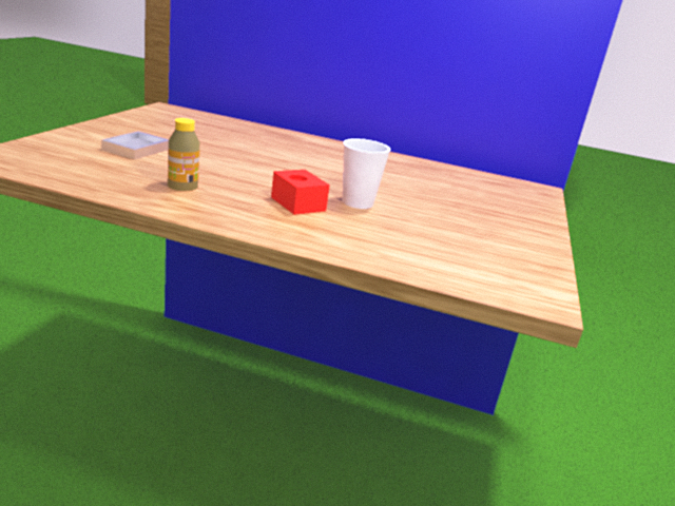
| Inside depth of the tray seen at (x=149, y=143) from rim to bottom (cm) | 1.0 cm |
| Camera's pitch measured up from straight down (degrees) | 65° |
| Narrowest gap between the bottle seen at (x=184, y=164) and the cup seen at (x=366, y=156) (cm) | 23.0 cm |
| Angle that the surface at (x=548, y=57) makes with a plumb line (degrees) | 0° |
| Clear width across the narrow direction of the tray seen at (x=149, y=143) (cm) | 6.0 cm |
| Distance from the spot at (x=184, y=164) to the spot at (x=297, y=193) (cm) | 18.7 cm |
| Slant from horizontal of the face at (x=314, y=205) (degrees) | 90° |
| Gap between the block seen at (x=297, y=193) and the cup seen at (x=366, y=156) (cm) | 4.5 cm |
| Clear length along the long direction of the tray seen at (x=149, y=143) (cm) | 8.1 cm |
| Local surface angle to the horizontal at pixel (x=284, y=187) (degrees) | 89° |
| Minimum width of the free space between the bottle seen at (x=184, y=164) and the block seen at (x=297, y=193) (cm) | 11.9 cm |
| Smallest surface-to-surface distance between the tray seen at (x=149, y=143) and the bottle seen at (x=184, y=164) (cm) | 12.4 cm |
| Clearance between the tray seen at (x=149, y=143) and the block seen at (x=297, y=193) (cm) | 27.2 cm |
